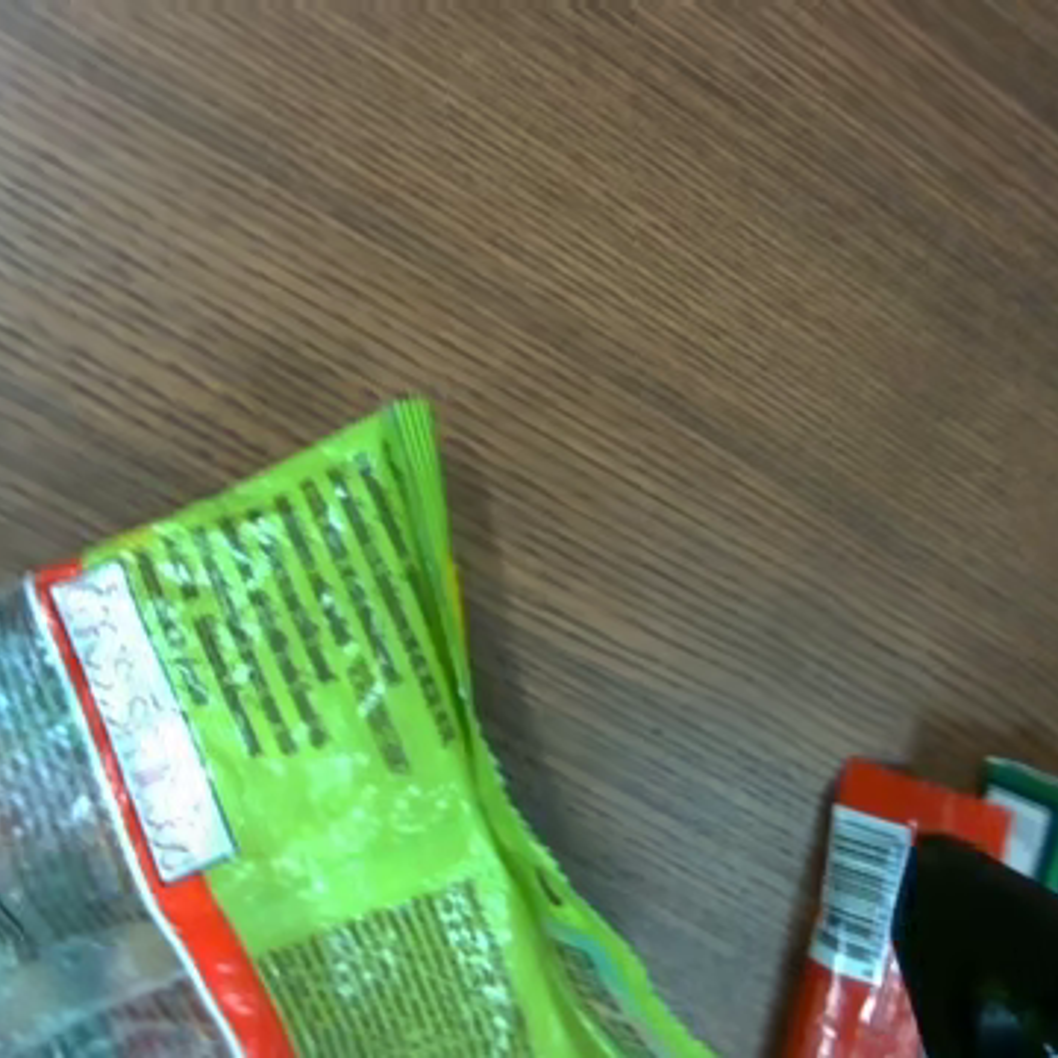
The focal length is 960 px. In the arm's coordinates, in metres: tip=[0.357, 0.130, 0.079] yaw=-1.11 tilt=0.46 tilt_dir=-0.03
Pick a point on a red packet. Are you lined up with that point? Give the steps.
Red packet: pixel (862, 985)
Going straight down, the gripper lands at: (353, 734)
Offset right in the image ≈ 0.109 m
Offset up in the image ≈ -0.062 m
Image right, in the arm's axes = (cos(yaw), sin(yaw)) = (cos(-1.11), sin(-1.11)) = (0.445, -0.896)
Image up, in the arm's axes = (-sin(yaw), cos(yaw)) = (0.896, 0.445)
Move = offset right × image right + offset up × image up = 0.109 × (0.445, -0.896) + (-0.062) × (0.896, 0.445) = (-0.007, -0.125) m
Target = tip + move = (0.357, 0.130) + (-0.007, -0.125) = (0.350, 0.005) m
Distance to move = √((-0.007)² + (-0.125)²) = 0.125 m
Lined up (within 0.02 m)? 0.125 ≥ 0.02, so no
